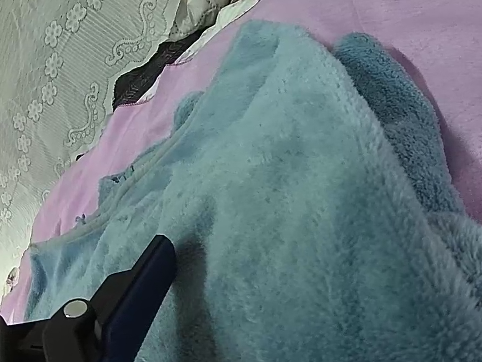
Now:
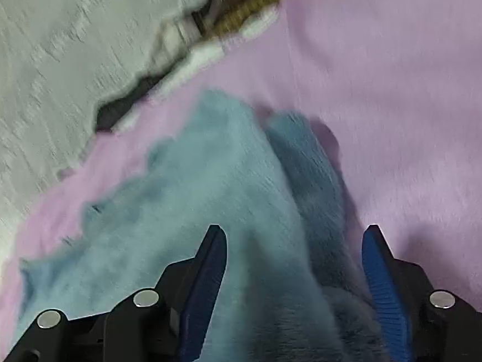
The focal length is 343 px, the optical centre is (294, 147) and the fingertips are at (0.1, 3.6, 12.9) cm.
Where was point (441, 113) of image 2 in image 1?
out of view
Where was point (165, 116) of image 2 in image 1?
[194, 73]
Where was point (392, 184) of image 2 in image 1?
out of view
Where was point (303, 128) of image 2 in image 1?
[375, 48]
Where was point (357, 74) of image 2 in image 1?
out of view
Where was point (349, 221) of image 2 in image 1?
[454, 157]
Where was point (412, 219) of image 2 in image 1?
out of view
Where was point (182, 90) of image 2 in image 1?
[213, 43]
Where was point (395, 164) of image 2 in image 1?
out of view
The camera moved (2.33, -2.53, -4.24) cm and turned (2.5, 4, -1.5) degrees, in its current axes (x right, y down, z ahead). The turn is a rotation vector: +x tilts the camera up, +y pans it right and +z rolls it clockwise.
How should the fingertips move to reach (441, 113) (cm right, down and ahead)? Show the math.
Match in image 1: out of view, so can't triangulate
Depth by eye ≈ 15.8 cm
Right of the camera ≈ 7.3 cm
Down from the camera ≈ -1.7 cm
From the fingertips = (right, down, depth) - fingertips = (7.3, -1.7, 15.8) - (0.1, 3.6, 12.9) = (7.2, -5.3, 2.9) cm
If I closed now, would that point be between the fingertips? no
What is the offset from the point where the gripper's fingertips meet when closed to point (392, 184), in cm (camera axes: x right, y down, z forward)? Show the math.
Match in image 1: out of view, so can't triangulate
Depth by eye ≈ 15.5 cm
Right of the camera ≈ 4.6 cm
Down from the camera ≈ 1.7 cm
From the fingertips = (right, down, depth) - fingertips = (4.6, 1.7, 15.5) - (0.1, 3.6, 12.9) = (4.5, -1.9, 2.6) cm
If I closed now, would that point be between the fingertips? no
